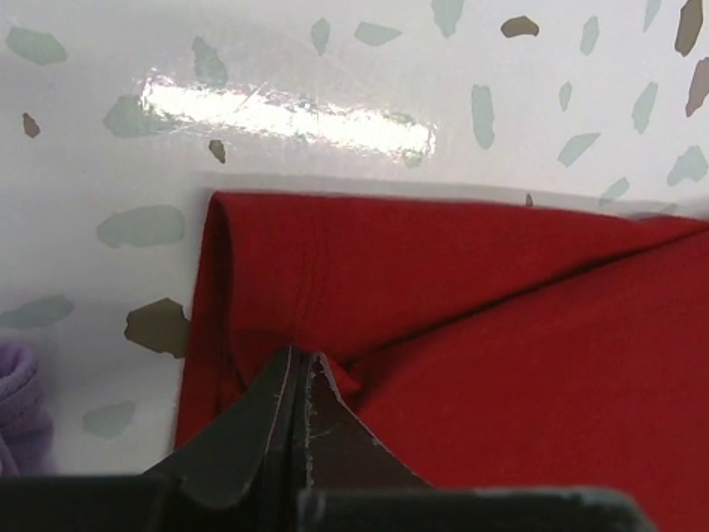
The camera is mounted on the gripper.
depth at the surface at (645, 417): 26.3 cm
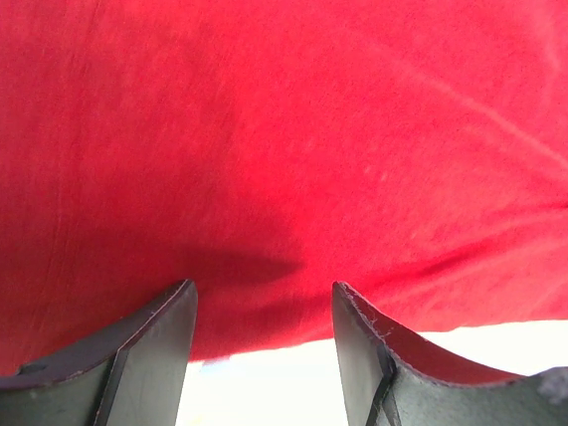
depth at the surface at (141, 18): 11.4 cm
